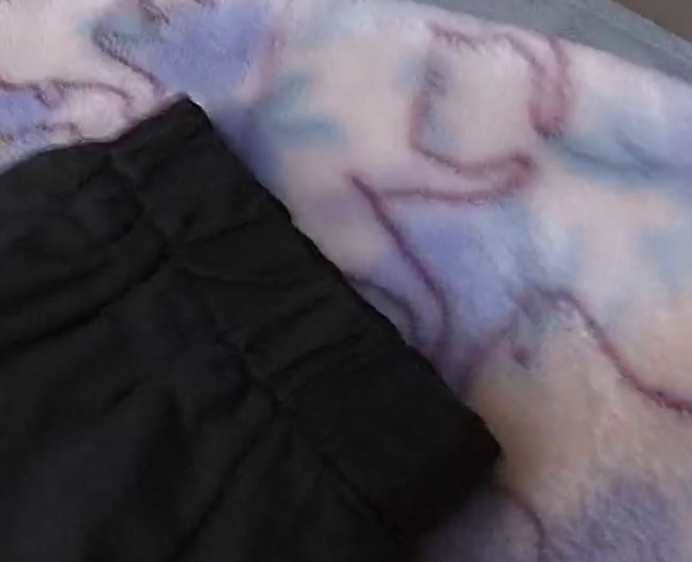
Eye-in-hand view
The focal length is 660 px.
1. Find the distance between point (65, 74) and the camera. (Unit: centimeters)
Around 16.4 cm.
2. How far does point (543, 512) lie from the point of view of this shot in centimeters?
Around 9.8 cm.
3. Report the depth value at point (446, 60). (Unit: centimeters)
Around 13.2 cm.
